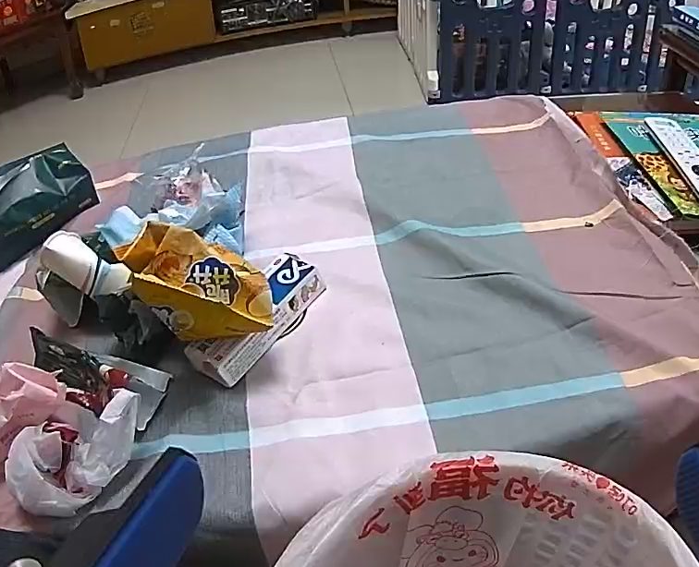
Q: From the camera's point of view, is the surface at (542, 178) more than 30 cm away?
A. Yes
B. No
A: A
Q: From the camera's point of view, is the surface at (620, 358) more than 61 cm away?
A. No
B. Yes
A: A
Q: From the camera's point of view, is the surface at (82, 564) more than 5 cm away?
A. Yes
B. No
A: A
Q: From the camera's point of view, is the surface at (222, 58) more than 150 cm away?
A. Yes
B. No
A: A
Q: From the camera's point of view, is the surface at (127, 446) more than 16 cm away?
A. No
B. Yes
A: B
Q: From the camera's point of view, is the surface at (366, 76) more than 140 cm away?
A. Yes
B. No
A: A
